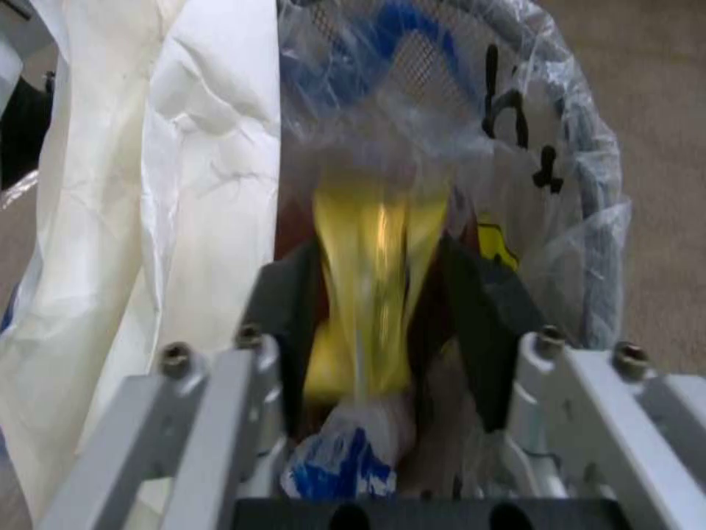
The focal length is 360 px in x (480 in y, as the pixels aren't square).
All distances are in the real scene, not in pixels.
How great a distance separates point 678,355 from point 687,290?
109 mm

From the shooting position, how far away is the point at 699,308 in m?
0.550

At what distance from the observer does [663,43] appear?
972 mm

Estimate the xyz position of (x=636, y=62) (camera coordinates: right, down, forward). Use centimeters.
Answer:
(74.3, -40.0, 93.3)

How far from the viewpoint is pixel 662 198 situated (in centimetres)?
67.6

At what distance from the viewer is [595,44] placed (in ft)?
3.273

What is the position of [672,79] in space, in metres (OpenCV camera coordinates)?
(0.790, -0.346, 0.882)

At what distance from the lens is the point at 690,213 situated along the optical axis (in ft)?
2.141

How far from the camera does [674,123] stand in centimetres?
79.3

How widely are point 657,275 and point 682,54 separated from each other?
0.657 metres

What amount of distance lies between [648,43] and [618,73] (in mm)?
166

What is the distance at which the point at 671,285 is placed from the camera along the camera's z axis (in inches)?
22.67

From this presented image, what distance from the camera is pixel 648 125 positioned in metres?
0.796

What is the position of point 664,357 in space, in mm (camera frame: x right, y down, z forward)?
(449, 99, 514)

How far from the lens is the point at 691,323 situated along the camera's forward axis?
0.538m
